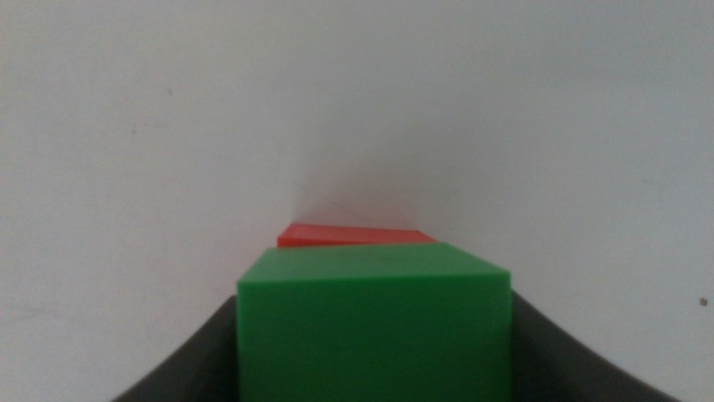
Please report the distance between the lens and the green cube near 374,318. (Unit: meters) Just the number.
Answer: 0.093
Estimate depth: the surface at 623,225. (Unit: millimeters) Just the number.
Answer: 193
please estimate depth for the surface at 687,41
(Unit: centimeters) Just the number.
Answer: 19.4
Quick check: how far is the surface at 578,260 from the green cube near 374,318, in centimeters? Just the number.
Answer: 12.7
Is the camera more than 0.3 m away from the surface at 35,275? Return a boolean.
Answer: false
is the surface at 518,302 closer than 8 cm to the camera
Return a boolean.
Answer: false
